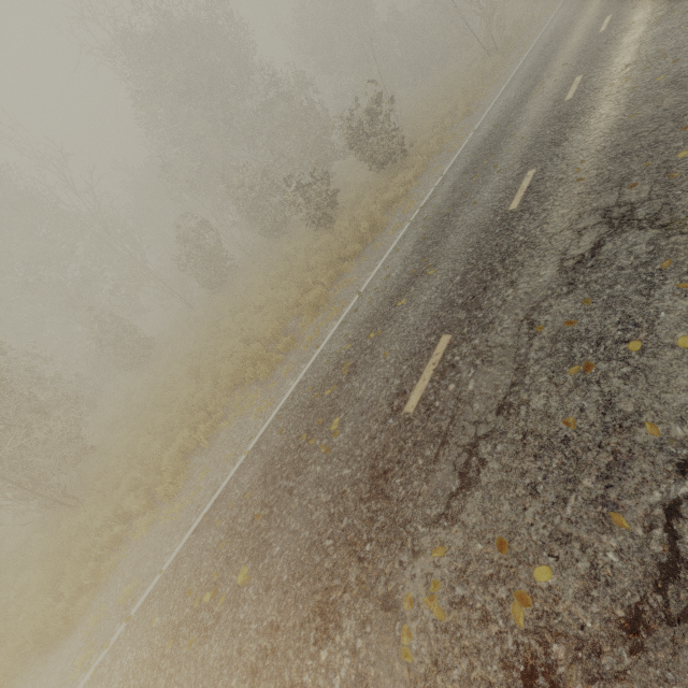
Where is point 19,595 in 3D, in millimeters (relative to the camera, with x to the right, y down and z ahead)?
(-8899, 6892, 9445)

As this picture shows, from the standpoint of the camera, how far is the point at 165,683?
441cm

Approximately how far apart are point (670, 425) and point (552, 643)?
2076mm

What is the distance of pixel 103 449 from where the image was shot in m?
13.6

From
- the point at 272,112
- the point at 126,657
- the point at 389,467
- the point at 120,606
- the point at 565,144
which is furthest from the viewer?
the point at 272,112

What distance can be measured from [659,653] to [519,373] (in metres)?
2.63

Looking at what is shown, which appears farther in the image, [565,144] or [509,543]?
[565,144]

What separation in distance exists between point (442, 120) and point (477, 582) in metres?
20.4

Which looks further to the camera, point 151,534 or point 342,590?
point 151,534

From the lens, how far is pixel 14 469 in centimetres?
1092

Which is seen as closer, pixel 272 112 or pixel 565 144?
pixel 565 144

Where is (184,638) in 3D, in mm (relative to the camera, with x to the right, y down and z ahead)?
(-2193, 4040, 4727)

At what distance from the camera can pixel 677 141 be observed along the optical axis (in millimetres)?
5492

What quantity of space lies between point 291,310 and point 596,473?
33.2 feet

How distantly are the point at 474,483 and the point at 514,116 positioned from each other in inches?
475

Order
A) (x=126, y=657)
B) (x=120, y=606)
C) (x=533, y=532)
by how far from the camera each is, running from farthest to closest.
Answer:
(x=120, y=606)
(x=126, y=657)
(x=533, y=532)

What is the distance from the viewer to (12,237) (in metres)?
22.5

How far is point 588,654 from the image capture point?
7.96 ft

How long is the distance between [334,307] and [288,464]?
485cm

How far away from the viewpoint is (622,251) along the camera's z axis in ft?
15.3

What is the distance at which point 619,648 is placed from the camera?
2.36m

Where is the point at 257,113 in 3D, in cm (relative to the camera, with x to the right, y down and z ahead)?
(-537, -1431, 2134)

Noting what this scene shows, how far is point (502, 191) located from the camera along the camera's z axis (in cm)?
789
